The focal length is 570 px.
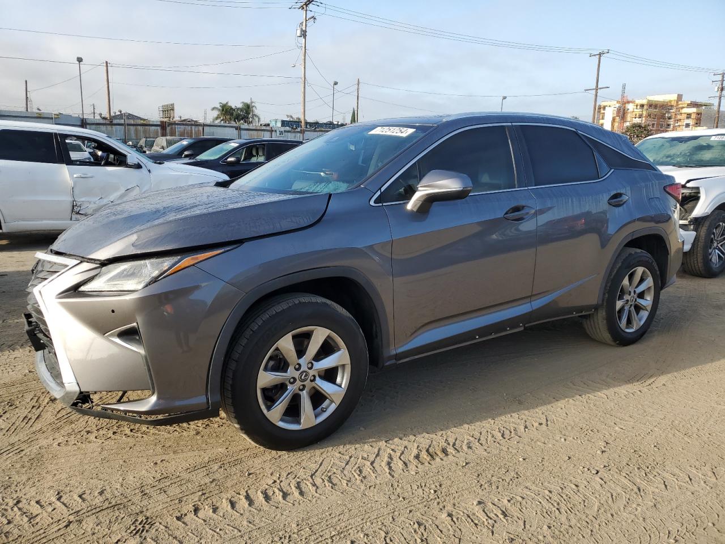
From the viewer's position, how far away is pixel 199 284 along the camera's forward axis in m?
2.52

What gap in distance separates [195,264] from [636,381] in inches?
121

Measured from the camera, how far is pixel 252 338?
2.64 metres

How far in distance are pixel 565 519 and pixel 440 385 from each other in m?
1.41

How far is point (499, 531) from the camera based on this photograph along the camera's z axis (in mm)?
2375

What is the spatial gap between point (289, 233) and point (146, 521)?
56.2 inches

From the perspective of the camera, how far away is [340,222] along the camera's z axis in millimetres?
2967

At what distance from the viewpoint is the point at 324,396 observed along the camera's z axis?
2.97 metres

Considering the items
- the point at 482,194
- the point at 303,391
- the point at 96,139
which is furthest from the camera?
the point at 96,139

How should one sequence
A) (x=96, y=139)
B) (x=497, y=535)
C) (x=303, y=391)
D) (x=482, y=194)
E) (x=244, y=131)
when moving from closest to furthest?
(x=497, y=535) < (x=303, y=391) < (x=482, y=194) < (x=96, y=139) < (x=244, y=131)

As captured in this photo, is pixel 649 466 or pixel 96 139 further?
pixel 96 139

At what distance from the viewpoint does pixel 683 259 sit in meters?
7.39

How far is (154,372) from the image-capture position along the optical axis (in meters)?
2.49

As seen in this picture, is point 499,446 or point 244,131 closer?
point 499,446

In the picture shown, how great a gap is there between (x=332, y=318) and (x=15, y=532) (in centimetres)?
160

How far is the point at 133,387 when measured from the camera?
2518 millimetres

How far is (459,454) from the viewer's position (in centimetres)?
295

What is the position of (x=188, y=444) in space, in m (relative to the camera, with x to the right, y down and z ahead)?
(-0.92, 0.91, 3.00)

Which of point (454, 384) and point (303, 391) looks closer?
point (303, 391)

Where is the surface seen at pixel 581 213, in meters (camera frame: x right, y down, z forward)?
(1.54, -0.41, 3.97)

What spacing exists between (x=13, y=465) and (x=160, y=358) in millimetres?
1031

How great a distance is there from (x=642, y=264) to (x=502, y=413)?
1.91 m

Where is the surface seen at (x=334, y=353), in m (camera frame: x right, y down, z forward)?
(-0.14, 0.42, 2.91)
